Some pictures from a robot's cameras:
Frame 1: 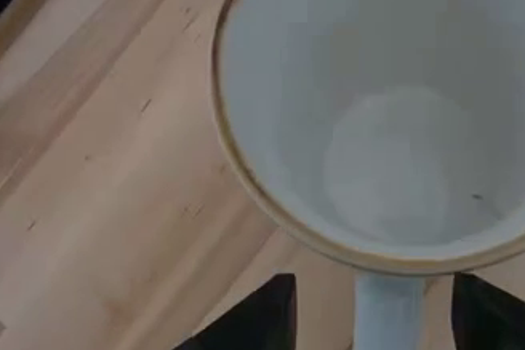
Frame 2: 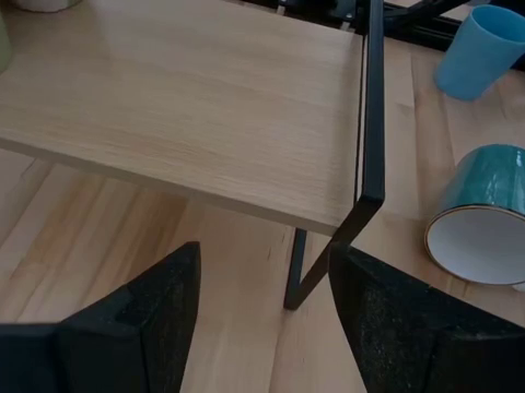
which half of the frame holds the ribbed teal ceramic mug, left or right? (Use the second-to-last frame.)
right
